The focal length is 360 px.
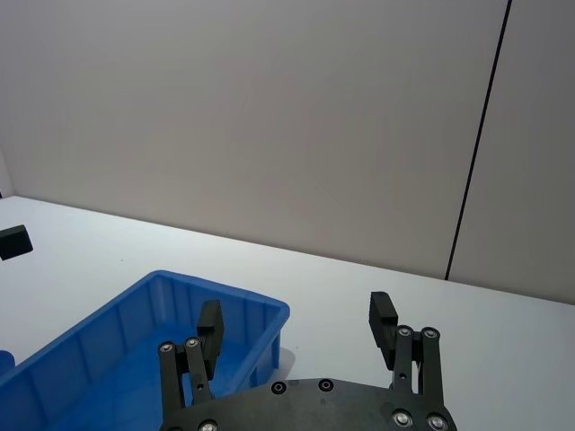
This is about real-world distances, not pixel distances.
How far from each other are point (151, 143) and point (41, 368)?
45.6cm

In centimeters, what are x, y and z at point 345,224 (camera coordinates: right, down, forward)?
(9.8, 1.3, 57.9)

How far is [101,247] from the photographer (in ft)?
2.04

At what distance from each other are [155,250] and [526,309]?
574 millimetres

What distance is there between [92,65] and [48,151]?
24.3cm

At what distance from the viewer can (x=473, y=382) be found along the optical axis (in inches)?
14.31

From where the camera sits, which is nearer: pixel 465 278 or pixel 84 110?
pixel 465 278

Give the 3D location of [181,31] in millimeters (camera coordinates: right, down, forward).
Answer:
(-166, -296, 564)

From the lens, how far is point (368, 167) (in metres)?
0.53

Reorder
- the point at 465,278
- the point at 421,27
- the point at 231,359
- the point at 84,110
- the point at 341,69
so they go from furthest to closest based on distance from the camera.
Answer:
the point at 84,110 → the point at 465,278 → the point at 341,69 → the point at 421,27 → the point at 231,359

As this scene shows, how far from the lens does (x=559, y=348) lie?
0.41m

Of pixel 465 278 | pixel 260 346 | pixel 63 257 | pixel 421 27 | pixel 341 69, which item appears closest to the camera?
pixel 260 346

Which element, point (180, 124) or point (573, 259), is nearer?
point (573, 259)

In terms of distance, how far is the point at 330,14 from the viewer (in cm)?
47.9

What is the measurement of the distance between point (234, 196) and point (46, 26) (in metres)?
0.47

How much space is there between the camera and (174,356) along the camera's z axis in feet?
0.44

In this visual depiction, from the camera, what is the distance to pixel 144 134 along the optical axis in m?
0.66

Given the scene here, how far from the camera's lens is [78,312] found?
456 mm

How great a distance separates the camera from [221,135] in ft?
1.98

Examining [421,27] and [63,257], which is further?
[63,257]

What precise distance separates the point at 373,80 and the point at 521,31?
176mm

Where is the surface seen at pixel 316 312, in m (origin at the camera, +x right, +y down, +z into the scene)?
(0.041, 0.127, 0.465)

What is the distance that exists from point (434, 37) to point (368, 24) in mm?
86
